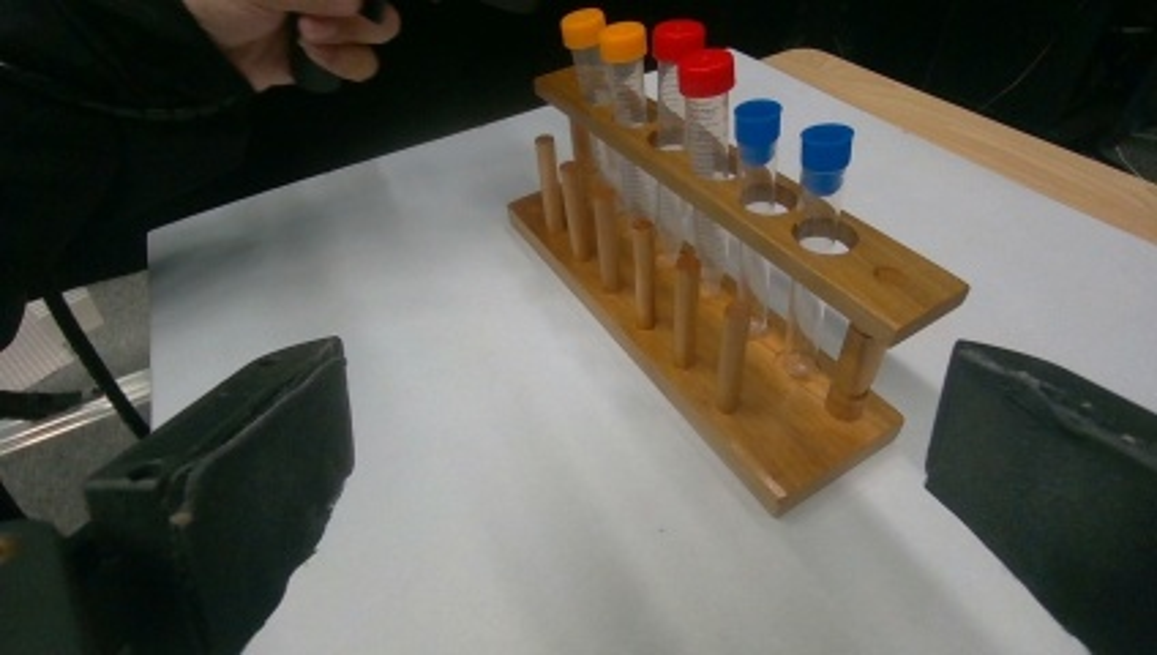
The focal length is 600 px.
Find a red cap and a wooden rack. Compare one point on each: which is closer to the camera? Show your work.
Red cap: pixel (708, 64), depth: about 21.5 cm
Wooden rack: pixel (792, 429), depth: about 23.8 cm
Compare the depths: 21.5 < 23.8
Closer: red cap
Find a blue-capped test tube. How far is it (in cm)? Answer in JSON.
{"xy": [825, 159], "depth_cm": 19.2}
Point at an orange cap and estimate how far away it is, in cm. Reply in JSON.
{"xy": [577, 28], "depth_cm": 27.9}
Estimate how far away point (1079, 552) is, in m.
0.06
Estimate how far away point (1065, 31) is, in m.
1.16
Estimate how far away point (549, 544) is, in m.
0.23
